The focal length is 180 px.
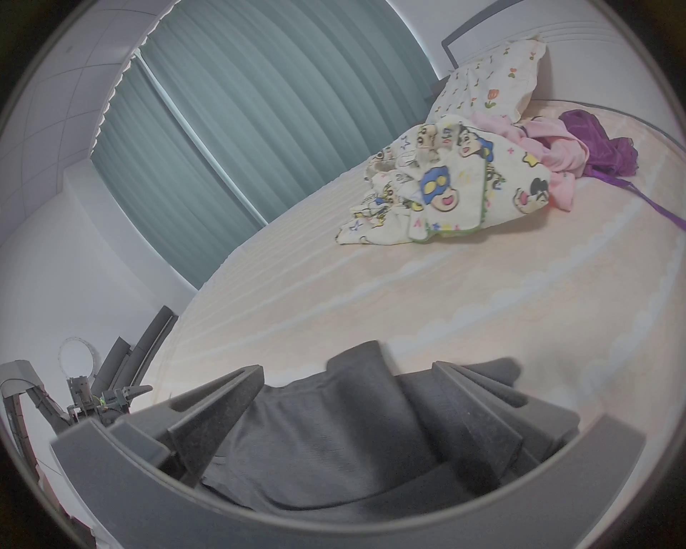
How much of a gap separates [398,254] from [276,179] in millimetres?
1482

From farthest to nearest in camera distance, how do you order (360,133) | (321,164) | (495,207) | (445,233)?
(321,164)
(360,133)
(445,233)
(495,207)

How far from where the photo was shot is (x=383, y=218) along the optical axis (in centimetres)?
26.1

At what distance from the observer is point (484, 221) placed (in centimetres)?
14.0

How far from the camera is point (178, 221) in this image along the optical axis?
4.915 feet

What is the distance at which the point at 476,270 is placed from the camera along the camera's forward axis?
0.138 m

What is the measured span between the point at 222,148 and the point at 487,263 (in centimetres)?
179.5

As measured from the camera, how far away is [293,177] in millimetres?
1342

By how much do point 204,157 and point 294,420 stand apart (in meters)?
1.888

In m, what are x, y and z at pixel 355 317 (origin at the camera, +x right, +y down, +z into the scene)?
(0.013, 0.042, 0.181)

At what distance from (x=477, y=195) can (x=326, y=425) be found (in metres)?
0.215

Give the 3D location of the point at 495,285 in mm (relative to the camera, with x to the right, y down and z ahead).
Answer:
(119, 8, 119)

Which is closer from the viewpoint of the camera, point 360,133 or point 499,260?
point 499,260

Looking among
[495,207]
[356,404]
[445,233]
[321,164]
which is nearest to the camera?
[356,404]

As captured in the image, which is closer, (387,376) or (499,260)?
(387,376)

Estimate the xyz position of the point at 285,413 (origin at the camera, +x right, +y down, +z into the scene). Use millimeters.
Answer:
(-44, 106, 118)

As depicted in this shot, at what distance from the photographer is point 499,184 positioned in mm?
119

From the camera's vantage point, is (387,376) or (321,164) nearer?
(387,376)

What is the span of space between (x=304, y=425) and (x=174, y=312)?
2.619 metres

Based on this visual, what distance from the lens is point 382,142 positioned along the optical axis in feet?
3.851

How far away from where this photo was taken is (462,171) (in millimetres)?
139

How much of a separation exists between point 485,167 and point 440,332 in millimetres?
149

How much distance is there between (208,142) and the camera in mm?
1096
